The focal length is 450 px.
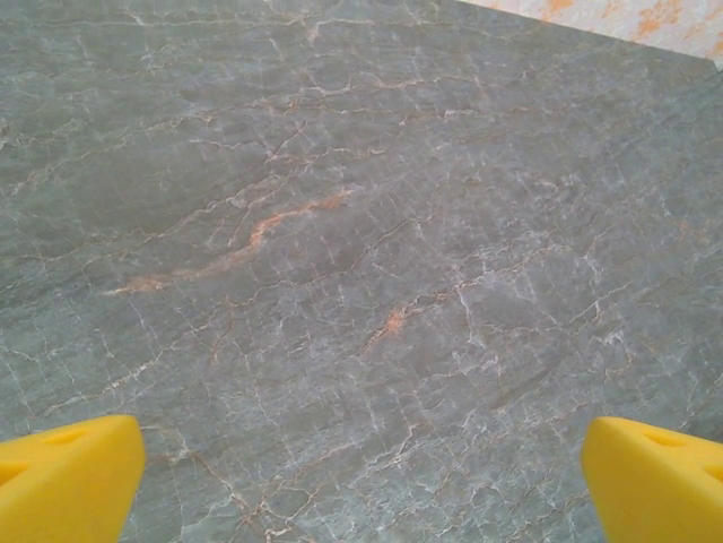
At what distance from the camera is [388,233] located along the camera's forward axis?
340 millimetres

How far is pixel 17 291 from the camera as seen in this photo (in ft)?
0.805

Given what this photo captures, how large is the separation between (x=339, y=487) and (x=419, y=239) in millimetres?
185

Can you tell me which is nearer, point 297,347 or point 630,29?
point 297,347

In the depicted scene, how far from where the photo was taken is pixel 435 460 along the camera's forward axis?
11.51 inches

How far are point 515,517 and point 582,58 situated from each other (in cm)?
49.2

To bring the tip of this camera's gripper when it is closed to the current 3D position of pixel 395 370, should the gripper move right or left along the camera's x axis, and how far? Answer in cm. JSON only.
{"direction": "right", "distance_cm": 2.6}

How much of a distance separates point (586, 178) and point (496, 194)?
120 millimetres

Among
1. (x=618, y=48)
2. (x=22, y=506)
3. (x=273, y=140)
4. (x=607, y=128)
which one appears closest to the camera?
(x=22, y=506)

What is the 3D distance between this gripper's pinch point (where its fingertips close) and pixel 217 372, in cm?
19.4

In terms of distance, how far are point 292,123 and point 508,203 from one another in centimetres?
19.9

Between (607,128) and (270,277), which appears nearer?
(270,277)

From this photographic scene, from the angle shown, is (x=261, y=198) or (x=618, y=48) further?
(x=618, y=48)

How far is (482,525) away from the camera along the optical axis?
28.8cm

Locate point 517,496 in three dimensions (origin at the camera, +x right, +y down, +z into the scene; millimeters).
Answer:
(111, 153, 303)

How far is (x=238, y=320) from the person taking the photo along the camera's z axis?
0.921ft

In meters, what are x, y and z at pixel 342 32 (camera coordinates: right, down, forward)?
(-0.012, -0.216, 0.397)

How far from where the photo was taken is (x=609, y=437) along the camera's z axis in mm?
85

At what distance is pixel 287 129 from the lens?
342 mm

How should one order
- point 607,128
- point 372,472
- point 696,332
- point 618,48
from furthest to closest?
point 618,48 > point 607,128 > point 696,332 > point 372,472

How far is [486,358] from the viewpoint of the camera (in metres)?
0.332

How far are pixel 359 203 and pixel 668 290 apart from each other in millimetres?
319

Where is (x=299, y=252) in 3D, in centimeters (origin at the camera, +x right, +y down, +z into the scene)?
(-3.9, -1.4, 31.0)

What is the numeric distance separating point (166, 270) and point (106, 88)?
0.457 ft

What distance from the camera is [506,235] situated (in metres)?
0.379

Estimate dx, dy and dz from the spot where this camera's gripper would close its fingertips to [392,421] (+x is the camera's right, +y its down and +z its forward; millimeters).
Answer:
(23, 63, 198)

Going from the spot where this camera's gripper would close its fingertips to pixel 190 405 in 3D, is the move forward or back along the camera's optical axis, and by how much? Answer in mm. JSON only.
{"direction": "forward", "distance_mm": 162}
